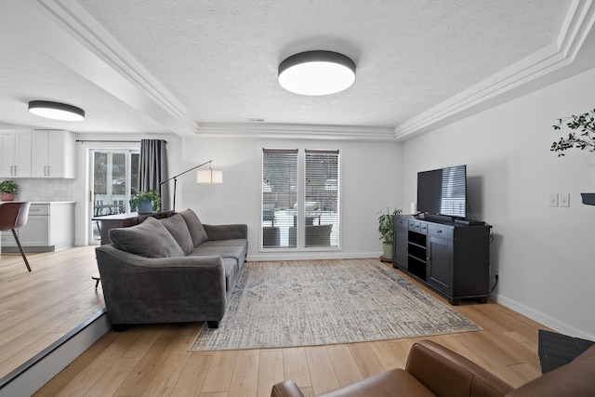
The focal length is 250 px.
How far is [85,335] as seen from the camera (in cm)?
203

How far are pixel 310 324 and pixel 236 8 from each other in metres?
2.62

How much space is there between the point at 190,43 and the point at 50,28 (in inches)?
33.6

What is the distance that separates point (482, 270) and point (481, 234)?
0.40 metres

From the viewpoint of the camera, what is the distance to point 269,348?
2.07 metres

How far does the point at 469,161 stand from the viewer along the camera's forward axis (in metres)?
3.36

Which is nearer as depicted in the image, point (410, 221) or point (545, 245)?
point (545, 245)

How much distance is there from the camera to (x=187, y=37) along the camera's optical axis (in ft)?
6.58

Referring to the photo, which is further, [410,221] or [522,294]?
[410,221]

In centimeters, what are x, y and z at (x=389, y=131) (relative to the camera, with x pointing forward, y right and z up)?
(473, 170, 124)

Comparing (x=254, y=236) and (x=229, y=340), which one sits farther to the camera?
(x=254, y=236)

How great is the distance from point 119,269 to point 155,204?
6.88ft

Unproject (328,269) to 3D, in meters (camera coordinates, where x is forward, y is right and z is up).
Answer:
(4.22, 0.52, -1.17)

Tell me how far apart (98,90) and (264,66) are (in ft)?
7.37

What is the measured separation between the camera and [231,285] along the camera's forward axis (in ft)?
9.05

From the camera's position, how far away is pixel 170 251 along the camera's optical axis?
2566 millimetres

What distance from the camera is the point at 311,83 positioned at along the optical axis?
2.45 m

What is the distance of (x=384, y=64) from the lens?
95.6 inches

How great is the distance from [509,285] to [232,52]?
3.70 metres

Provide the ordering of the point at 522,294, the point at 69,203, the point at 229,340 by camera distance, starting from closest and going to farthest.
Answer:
the point at 229,340 → the point at 522,294 → the point at 69,203

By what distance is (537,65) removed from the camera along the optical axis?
2213 millimetres

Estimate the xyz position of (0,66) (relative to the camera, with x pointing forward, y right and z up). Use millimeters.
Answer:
(2533, -2955, 1313)

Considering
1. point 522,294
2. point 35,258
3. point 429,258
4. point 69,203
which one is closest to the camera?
point 522,294
